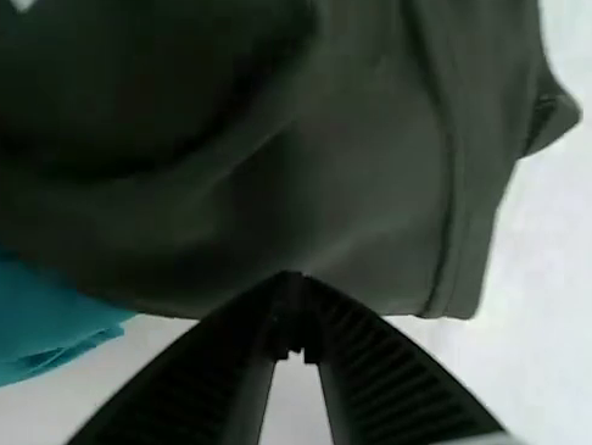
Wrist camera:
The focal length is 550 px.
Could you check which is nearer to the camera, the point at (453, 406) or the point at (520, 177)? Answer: the point at (453, 406)
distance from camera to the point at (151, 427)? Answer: ~3.4 inches
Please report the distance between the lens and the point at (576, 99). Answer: ~7.0 inches
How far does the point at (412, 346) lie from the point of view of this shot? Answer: ~4.1 inches
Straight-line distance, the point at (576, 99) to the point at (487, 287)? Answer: ~2.9 inches
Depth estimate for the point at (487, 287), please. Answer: ~8.1 inches
